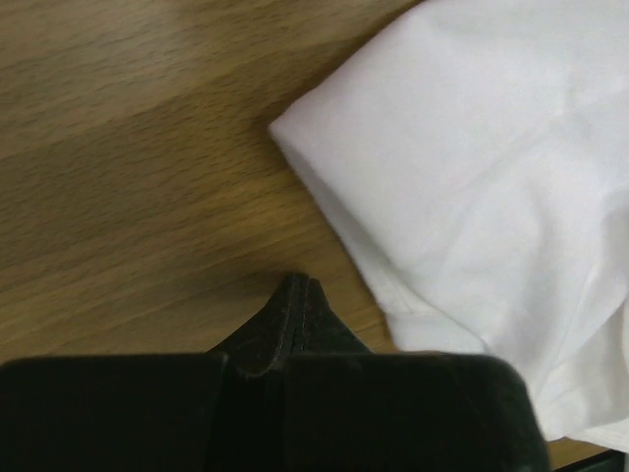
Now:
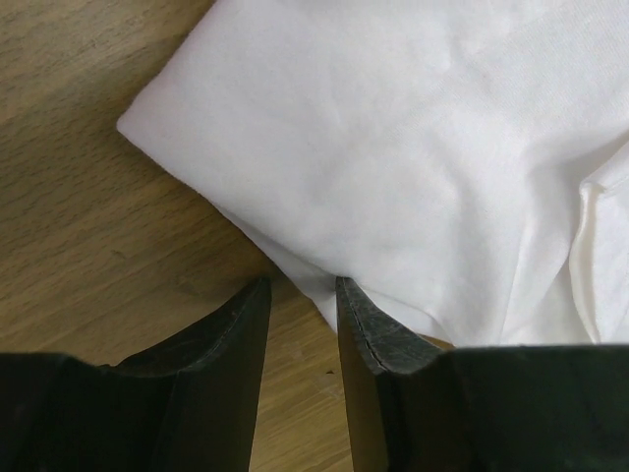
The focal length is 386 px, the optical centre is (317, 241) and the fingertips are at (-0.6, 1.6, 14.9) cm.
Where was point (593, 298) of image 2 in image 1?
out of view
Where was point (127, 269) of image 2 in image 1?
[233, 252]
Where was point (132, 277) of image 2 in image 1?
[235, 260]
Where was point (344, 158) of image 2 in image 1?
[456, 185]
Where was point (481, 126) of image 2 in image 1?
[572, 170]
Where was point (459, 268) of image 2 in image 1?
[523, 300]
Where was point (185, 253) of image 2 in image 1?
[289, 243]
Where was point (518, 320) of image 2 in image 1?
[565, 354]
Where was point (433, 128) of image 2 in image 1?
[533, 166]
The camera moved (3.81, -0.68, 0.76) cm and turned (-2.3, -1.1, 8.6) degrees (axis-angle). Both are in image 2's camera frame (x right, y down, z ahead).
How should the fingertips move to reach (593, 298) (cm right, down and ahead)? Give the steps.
Match in image 1: out of view, so can't triangulate
Depth ≈ 19.4 cm
Right of the camera ≈ 14.1 cm
Down from the camera ≈ 2.9 cm
From the fingertips = (right, down, depth) - fingertips = (14.1, 2.9, 19.4) - (-0.6, 1.6, 14.9) = (14.7, 1.3, 4.5) cm
Would the fingertips close on that exact spot? no
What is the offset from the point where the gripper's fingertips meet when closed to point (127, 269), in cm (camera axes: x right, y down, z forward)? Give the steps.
Match in image 1: (233, 252)
Lens distortion: small
Corrected for the turn = (233, 252) rotated by (2.3, 1.1, -8.6) degrees = (242, 248)
Parallax in x = 242 - 127 = 115 px
Pixels from centre = 242 - 317 = -75 px
Depth = (focal length × move right - pixels from centre × move ahead) / parallax = (386 × 3.81 - (-75) × 0.76) / 115 = (1470.66 - (-57)) / 115 = 1527.66 / 115 = 13.3 cm
Right of the camera = (x - centre x) × depth / focal length = (127 - 317) × 13.3 / 386 = -6.5 cm
Down from the camera = (y - centre y) × depth / focal length = (269 - 241) × 13.3 / 386 = 1.0 cm
From the fingertips = (right, down, depth) - fingertips = (-6.5, 1.0, 13.3) - (-0.6, 1.6, 14.9) = (-5.9, -0.6, -1.6) cm
Would the fingertips close on that exact spot? no
